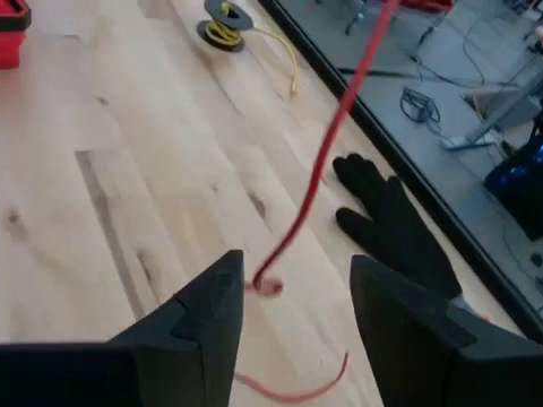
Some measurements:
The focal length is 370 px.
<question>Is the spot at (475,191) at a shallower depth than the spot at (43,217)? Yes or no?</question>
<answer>No</answer>
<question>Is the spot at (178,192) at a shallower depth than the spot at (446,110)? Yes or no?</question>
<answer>Yes</answer>
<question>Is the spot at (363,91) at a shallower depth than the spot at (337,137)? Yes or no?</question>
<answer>No</answer>
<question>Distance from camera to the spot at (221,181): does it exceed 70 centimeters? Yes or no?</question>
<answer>No</answer>
